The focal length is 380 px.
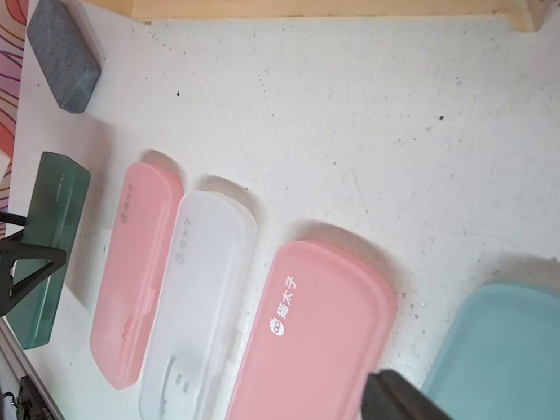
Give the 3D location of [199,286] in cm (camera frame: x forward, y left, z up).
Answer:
(30.8, 6.8, -5.8)

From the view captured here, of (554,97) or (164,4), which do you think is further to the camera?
(164,4)

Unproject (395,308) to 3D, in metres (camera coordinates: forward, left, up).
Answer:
(0.240, -0.060, -0.050)

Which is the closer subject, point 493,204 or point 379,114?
point 493,204

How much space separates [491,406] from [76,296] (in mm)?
428

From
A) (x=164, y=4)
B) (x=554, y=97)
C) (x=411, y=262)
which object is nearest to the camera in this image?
(x=554, y=97)

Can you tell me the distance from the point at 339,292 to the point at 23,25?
672mm

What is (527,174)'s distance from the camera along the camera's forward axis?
208 mm

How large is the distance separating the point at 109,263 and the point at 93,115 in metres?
0.171

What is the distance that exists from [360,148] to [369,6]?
0.075 metres

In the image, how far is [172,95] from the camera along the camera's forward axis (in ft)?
1.117

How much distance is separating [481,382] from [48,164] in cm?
39.9

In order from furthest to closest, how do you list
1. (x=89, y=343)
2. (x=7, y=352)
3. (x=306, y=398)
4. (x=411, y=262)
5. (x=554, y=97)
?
(x=7, y=352) → (x=89, y=343) → (x=306, y=398) → (x=411, y=262) → (x=554, y=97)

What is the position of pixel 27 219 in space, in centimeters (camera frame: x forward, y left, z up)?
(37.9, 28.6, -1.2)

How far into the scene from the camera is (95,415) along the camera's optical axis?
42.4 centimetres

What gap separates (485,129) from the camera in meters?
0.215

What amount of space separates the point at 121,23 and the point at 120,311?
296 mm

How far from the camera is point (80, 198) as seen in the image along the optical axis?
37.6 cm

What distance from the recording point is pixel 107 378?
0.385 meters

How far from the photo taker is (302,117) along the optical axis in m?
0.267

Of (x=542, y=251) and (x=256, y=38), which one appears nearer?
(x=542, y=251)

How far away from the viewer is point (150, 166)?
341mm

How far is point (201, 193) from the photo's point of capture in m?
0.308
